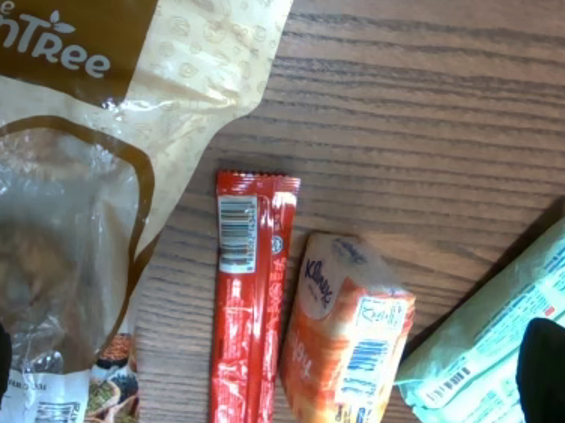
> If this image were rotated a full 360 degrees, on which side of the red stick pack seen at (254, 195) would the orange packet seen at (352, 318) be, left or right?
Right.
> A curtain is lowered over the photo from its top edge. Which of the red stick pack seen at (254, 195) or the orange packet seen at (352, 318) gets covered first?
The red stick pack.
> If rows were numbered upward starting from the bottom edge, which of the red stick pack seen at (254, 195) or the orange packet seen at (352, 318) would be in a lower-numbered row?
The orange packet.
